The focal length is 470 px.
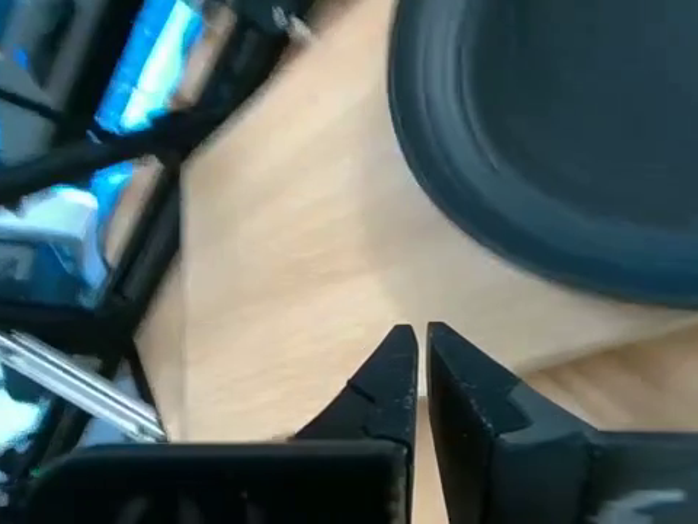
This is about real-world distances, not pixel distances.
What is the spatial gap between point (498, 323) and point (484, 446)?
9.3 cm

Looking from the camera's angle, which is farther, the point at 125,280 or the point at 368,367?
the point at 125,280

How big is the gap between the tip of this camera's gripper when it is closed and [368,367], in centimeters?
3.1

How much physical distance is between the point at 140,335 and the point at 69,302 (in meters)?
0.066

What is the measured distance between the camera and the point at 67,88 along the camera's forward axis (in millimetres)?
600

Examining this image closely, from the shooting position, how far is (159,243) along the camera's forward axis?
413 millimetres

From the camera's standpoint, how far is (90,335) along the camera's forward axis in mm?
419

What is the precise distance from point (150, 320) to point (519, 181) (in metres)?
0.369

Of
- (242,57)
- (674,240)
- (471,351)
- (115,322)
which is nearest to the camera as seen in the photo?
(471,351)

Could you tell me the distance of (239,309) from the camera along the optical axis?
0.826 ft

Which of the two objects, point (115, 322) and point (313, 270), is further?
point (115, 322)

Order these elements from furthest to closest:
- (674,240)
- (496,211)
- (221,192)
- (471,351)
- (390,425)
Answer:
1. (221,192)
2. (496,211)
3. (674,240)
4. (471,351)
5. (390,425)

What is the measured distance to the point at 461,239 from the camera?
166mm

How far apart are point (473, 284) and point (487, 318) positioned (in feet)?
0.042

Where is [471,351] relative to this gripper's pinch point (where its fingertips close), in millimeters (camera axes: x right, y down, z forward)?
(7, -2, -21)

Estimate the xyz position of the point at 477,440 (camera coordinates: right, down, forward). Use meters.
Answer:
(0.018, 0.025, 0.064)

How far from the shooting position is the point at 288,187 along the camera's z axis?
246 millimetres

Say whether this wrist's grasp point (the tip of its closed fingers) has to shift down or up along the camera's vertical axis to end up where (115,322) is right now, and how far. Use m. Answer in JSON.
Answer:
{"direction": "down", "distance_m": 0.035}

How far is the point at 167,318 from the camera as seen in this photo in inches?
15.85

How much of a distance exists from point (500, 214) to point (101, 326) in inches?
15.29

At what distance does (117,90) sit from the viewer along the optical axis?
0.632 metres

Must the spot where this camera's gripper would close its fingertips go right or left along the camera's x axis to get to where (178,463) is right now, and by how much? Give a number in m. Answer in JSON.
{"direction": "left", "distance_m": 0.029}

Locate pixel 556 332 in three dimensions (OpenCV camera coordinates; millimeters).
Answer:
(61, 21, 136)

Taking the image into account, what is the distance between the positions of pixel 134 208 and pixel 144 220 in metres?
0.053

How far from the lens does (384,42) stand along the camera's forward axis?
21.9cm

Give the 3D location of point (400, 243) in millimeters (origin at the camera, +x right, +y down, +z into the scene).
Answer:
(21, -7, 185)

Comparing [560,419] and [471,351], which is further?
[471,351]
